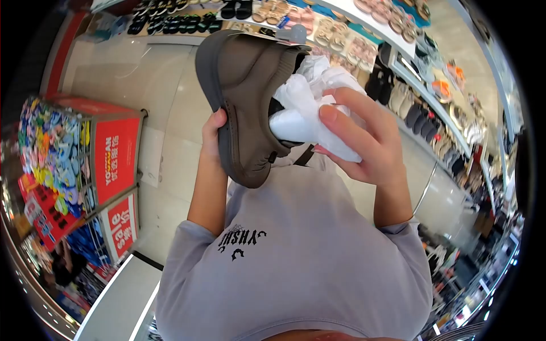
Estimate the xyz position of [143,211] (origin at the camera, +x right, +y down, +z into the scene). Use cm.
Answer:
(-141.0, 44.4, 167.6)

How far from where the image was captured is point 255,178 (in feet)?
0.998

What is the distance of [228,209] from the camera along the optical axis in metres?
0.422

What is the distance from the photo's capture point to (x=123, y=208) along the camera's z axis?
1294 mm

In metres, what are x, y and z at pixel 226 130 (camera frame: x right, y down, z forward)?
(-0.051, -0.060, 0.235)

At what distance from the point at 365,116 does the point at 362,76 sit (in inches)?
44.59

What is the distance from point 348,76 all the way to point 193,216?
351 mm

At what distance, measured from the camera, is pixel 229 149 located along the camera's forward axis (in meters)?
0.255

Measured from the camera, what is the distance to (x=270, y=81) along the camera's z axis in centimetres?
13.8

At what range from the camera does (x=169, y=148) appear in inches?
58.61

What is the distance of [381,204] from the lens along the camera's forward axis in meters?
0.253

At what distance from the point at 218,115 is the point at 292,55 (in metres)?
0.113

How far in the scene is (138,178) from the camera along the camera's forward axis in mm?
1489

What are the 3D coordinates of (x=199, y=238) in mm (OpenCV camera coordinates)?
(-125, 126, 306)

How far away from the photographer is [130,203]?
141.5 cm
